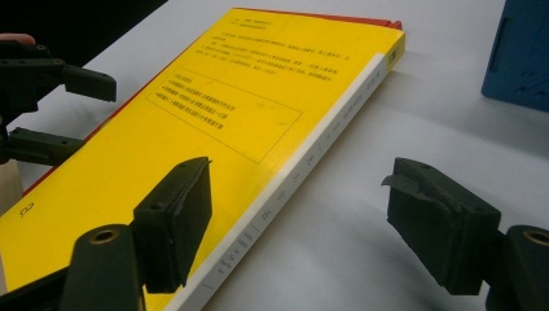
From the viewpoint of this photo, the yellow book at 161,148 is one hundred sixty-five millimetres away.
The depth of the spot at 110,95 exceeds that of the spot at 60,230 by ninety-nine millimetres.
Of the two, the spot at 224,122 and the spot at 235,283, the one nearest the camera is the spot at 235,283.
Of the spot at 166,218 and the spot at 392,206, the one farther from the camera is the spot at 392,206.
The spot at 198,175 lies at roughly eighty-three millimetres from the camera.
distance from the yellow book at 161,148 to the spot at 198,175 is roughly ninety-three millimetres
